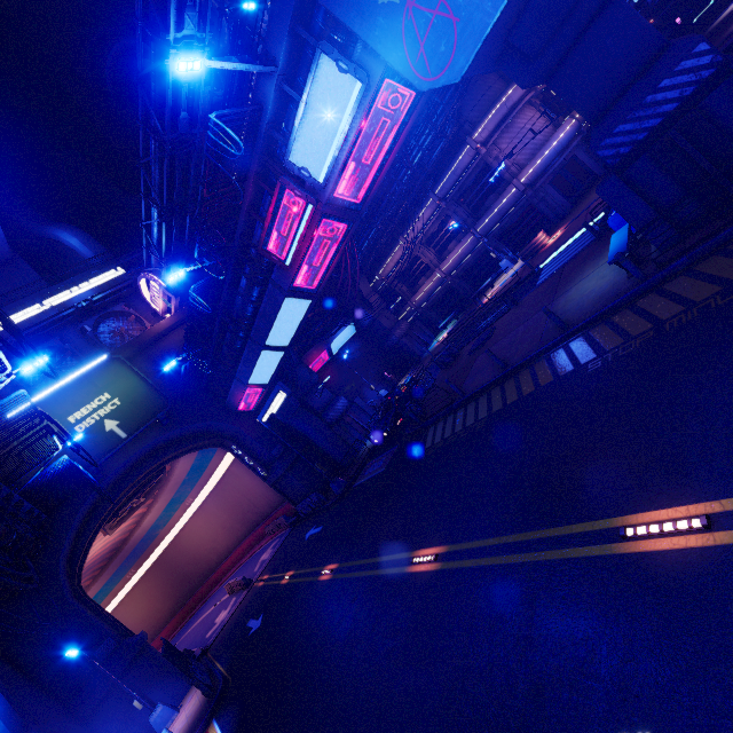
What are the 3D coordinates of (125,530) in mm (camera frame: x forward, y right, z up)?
(39281, -25840, -17615)

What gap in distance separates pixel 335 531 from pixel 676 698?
16.8m

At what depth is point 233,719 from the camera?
1300 centimetres

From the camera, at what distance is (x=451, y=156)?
95.6 feet

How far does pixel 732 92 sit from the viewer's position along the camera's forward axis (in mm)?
8594

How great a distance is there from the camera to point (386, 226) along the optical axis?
31844 mm

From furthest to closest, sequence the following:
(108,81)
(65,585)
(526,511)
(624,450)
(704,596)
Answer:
(108,81) > (65,585) > (526,511) > (624,450) > (704,596)

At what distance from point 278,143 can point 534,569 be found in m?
14.7

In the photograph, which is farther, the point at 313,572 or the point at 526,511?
the point at 313,572

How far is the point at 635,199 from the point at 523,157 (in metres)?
20.0

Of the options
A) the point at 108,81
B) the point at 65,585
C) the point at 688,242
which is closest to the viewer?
the point at 688,242

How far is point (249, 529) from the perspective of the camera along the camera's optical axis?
4028 cm

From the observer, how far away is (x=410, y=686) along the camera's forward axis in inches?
284

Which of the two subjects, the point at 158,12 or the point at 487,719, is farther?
the point at 158,12

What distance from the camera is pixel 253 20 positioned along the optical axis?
23.1 metres

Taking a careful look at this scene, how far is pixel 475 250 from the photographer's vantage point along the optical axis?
3206 cm

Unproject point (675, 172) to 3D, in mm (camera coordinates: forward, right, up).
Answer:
(9820, 8271, 5202)

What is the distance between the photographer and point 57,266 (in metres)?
40.1

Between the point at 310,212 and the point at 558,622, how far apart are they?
13299mm

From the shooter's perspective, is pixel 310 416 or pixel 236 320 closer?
pixel 236 320

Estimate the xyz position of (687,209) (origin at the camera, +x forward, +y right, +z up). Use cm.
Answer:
(1020, 894, 438)

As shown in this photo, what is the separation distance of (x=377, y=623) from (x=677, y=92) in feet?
51.9

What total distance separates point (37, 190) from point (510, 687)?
6593cm
